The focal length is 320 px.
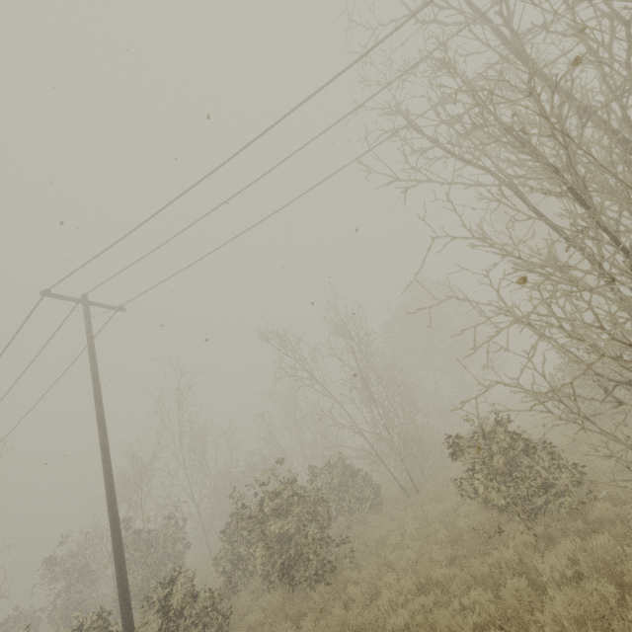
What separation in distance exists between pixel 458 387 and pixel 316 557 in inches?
1099

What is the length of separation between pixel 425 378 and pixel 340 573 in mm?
28881

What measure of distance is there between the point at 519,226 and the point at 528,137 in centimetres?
2594

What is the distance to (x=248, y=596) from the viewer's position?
11.2 meters

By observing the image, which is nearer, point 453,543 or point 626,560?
point 626,560

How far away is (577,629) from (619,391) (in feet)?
29.4

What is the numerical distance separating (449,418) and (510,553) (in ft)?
77.5

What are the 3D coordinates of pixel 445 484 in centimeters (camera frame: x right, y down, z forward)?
(583, 756, 1420)

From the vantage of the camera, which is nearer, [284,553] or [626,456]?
[626,456]

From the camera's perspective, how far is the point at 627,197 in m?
3.79

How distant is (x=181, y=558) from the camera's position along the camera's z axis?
15828mm

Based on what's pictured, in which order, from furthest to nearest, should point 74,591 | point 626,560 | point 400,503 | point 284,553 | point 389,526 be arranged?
point 74,591 > point 400,503 > point 389,526 > point 284,553 > point 626,560

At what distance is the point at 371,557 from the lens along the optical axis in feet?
30.4

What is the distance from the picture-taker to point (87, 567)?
18.5m

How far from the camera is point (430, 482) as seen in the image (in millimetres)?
14977

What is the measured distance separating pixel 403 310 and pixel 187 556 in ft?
97.0

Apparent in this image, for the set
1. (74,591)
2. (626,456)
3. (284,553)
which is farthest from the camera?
(74,591)

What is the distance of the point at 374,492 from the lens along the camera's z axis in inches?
603

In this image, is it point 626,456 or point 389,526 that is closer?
point 626,456

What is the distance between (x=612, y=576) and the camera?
202 inches

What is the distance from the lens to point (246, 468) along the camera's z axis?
27984 mm

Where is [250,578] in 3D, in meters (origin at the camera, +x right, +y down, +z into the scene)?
(-2.76, 11.03, 13.30)
